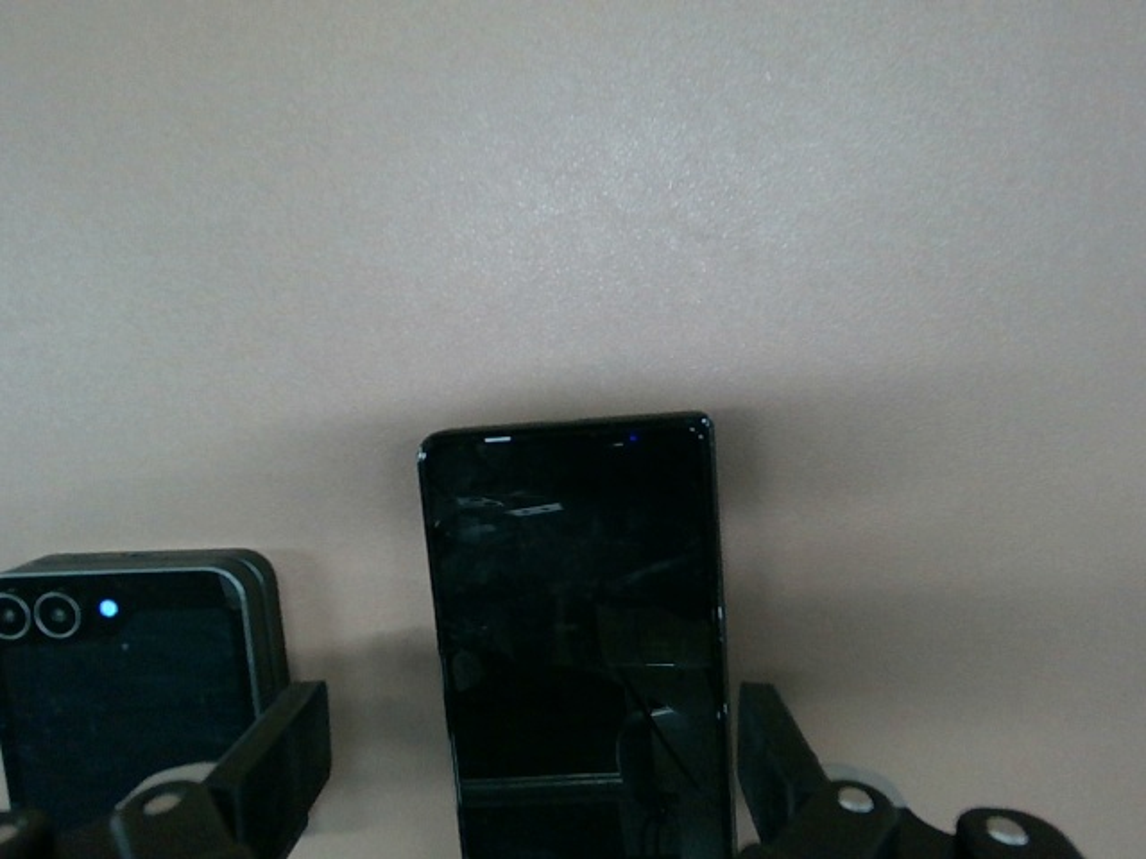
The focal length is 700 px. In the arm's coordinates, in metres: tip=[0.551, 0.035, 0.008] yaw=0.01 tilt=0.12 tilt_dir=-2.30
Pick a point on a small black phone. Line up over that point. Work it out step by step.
Small black phone: at (140, 657)
Spot straight below the gripper: (535, 699)
Gap right in the image ≈ -0.101 m
Gap up in the image ≈ 0.006 m
Image right, in the arm's axes = (cos(yaw), sin(yaw)) = (cos(0.01), sin(0.01)) = (1.000, 0.010)
Image up, in the arm's axes = (-sin(yaw), cos(yaw)) = (-0.010, 1.000)
Move = gap right × image right + gap up × image up = -0.101 × (1.000, 0.010) + 0.006 × (-0.010, 1.000) = (-0.101, 0.005) m
Goal = tip + move = (0.551, 0.035) + (-0.101, 0.005) = (0.450, 0.040) m
Length of the move = √((-0.101)² + 0.005²) = 0.101 m
Lined up to begin with (within 0.02 m)? 0.101 ≥ 0.02, so no
